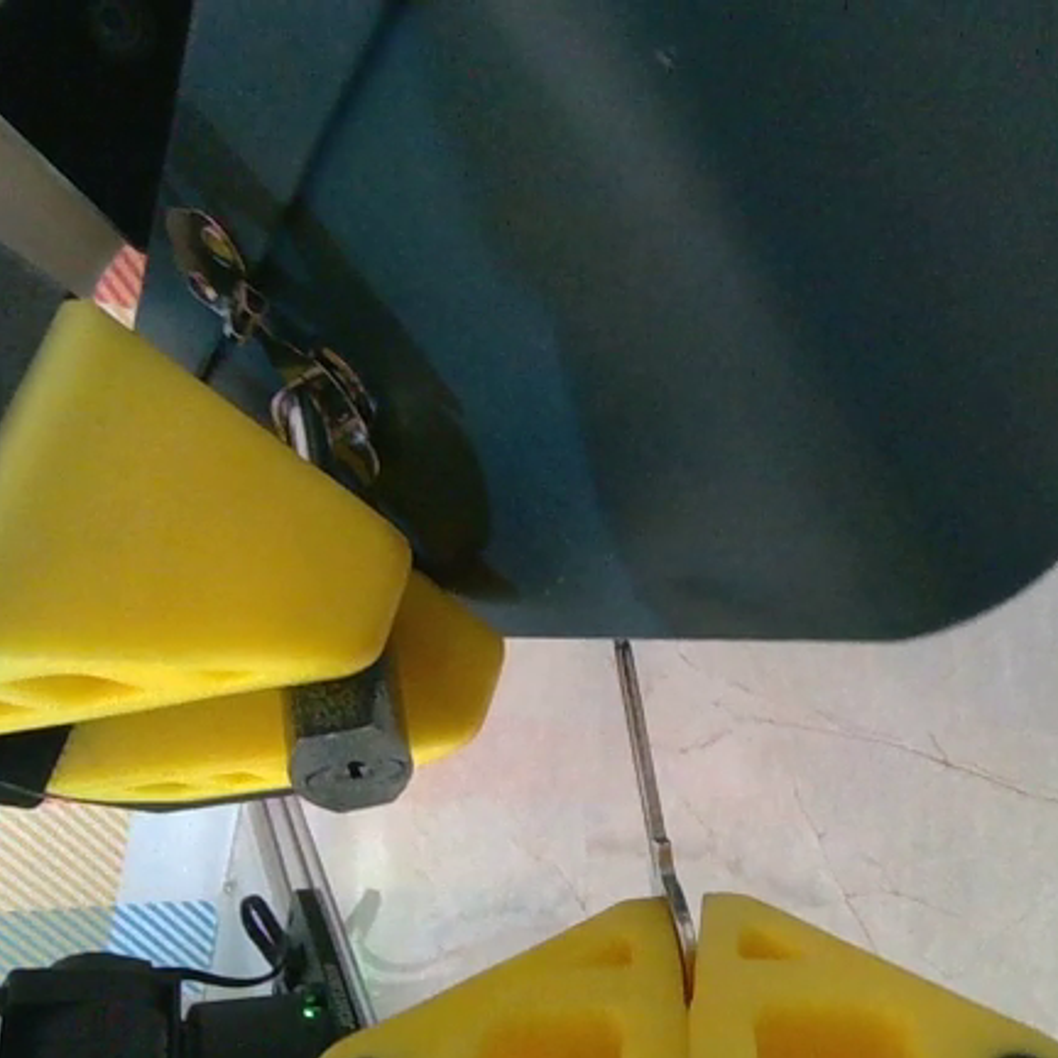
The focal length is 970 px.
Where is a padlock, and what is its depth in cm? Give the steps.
Position in the image: (348, 735)
Edge pixels: (292, 745), (403, 726)
Span in the image = sqrt((403 - 292)**2 + (745 - 726)**2) = 113 px
Physical span ~ 1.2 cm
Distance = focal length * physical span / span in the image = 970 * 1.2 / 113 = 10.3 cm
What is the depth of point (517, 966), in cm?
7.6
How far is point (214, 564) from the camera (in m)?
0.089
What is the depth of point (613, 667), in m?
0.295
